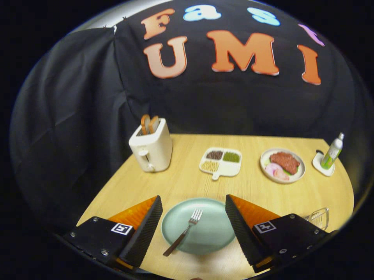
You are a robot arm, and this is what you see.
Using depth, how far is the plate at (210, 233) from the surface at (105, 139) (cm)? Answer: 96.1 centimetres.
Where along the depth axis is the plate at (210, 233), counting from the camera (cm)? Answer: 24.5 centimetres.
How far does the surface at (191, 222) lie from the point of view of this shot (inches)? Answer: 11.3 inches.
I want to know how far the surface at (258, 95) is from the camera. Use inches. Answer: 23.1 inches.
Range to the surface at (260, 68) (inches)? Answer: 19.1 inches.
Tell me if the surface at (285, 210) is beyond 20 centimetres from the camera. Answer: Yes.
